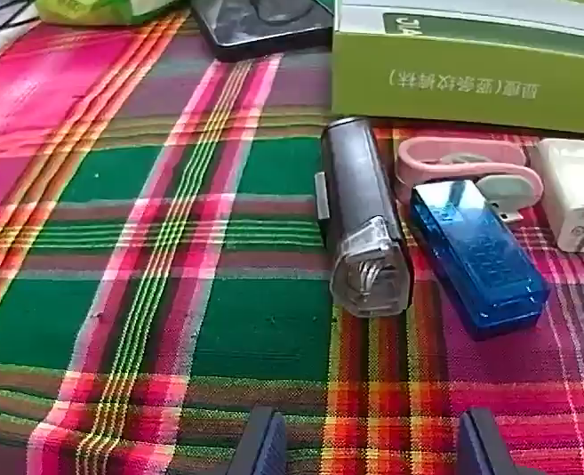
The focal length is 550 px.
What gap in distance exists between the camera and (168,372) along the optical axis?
0.466 feet

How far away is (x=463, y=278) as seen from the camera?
0.466ft

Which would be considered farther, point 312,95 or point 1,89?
point 1,89

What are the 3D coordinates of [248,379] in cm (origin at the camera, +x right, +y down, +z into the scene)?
(-1.2, 3.7, 13.9)

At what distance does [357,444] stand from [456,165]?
0.096 meters

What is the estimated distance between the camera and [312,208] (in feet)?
0.620

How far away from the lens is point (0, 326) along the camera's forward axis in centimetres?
16.0

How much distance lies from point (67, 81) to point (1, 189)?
0.337 ft

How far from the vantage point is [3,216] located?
0.671 feet

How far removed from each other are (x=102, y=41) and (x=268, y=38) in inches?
4.98

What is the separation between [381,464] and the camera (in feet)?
0.382

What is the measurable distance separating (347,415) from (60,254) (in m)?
0.117

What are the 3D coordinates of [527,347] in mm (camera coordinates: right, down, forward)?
(63, 29, 136)

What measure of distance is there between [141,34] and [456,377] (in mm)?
304

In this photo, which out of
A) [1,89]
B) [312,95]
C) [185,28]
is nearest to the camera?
[312,95]

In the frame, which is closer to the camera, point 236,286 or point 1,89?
point 236,286

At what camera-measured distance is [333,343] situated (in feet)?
0.475

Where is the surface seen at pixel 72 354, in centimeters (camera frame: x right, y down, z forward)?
(-6.5, 3.3, 15.0)

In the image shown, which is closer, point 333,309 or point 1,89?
point 333,309

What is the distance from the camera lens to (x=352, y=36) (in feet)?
0.621

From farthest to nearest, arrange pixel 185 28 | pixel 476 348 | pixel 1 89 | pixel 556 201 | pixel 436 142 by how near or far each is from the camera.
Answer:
pixel 185 28 > pixel 1 89 > pixel 436 142 > pixel 556 201 > pixel 476 348

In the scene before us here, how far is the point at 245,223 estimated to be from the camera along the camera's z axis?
18.5 cm

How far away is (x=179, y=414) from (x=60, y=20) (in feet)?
1.127
